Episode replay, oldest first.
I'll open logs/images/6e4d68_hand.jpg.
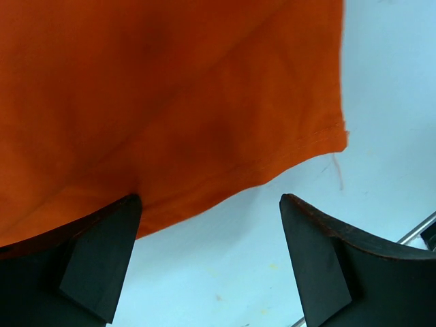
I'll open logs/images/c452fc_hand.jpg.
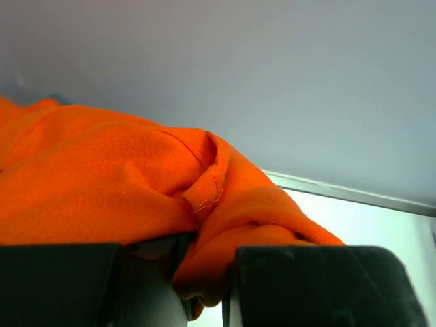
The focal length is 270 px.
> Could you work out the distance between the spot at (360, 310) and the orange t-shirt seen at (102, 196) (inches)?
3.3 inches
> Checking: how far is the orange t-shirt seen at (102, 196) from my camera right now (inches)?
3.6 inches
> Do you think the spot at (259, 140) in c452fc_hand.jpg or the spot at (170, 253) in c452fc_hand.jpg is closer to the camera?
The spot at (170, 253) in c452fc_hand.jpg
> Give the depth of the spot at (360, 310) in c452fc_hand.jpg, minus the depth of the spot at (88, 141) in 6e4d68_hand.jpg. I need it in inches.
-3.7 inches
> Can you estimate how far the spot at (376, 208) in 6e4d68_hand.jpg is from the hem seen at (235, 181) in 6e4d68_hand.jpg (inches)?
6.0 inches
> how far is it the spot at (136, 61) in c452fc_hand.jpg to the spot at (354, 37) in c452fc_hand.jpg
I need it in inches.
9.3 inches
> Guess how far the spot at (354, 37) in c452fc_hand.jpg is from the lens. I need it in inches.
10.3 inches
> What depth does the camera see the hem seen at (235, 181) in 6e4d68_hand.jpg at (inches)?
6.3 inches
